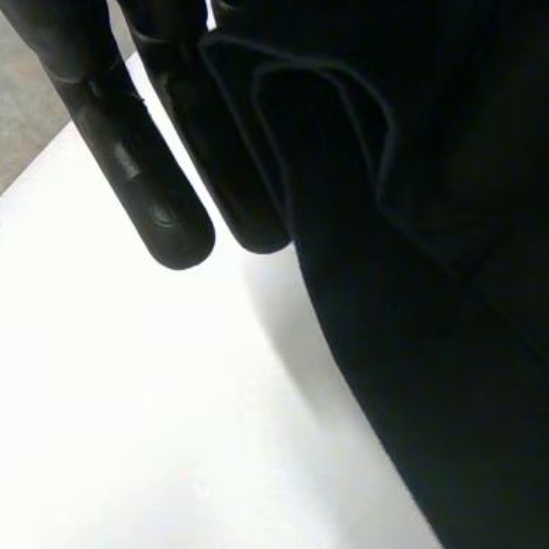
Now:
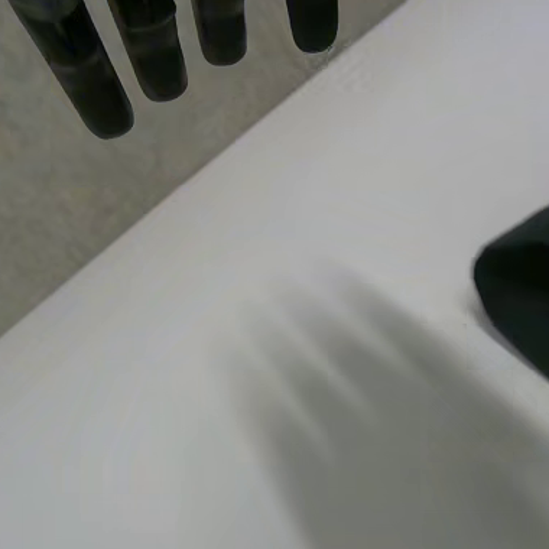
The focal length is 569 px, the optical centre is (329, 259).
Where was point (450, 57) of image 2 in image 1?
out of view
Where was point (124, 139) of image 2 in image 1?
hidden
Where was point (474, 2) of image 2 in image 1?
out of view
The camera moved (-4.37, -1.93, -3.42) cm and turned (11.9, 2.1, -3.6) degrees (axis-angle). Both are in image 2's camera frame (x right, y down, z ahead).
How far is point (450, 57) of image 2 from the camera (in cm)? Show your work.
Match in image 1: out of view, so can't triangulate
Estimated depth ~ 49.4 cm
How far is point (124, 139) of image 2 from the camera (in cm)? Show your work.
Match in image 1: hidden, so can't triangulate
Estimated depth ~ 59.1 cm
